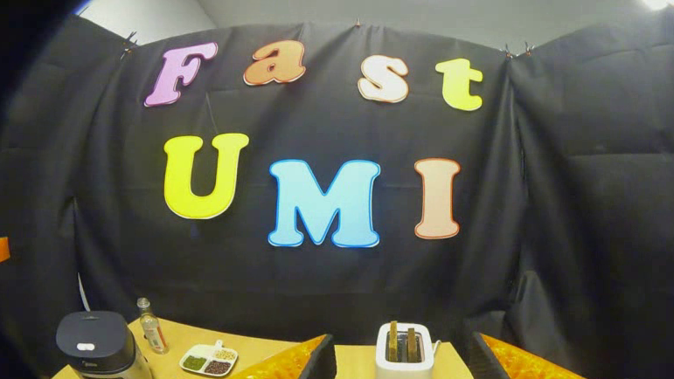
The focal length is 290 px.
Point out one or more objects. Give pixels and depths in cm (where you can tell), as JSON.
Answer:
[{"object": "rice cooker", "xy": [103, 356]}, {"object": "small bottle", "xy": [147, 326]}, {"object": "white toaster-like box", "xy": [402, 371], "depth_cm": 43.6}]

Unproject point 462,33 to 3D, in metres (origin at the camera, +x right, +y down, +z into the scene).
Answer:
(0.588, -0.983, 1.185)

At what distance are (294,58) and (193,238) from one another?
87.3cm

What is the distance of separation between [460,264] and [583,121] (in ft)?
2.551

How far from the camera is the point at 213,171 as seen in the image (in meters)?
0.964

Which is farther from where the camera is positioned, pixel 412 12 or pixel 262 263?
pixel 412 12

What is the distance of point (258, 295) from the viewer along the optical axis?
90.8cm

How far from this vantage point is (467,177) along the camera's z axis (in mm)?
1018

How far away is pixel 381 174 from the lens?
3.267ft

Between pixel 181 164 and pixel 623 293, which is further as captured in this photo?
pixel 181 164

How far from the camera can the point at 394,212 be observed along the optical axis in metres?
0.977

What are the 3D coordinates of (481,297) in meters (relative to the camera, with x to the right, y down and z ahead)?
(0.545, 0.470, 0.907)

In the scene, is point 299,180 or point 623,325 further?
point 299,180

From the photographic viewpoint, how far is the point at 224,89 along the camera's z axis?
1.010 meters

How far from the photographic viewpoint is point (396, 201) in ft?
3.227

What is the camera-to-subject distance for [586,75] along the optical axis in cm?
63.3

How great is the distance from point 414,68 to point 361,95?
29.3 centimetres

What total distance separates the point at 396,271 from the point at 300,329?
432 millimetres
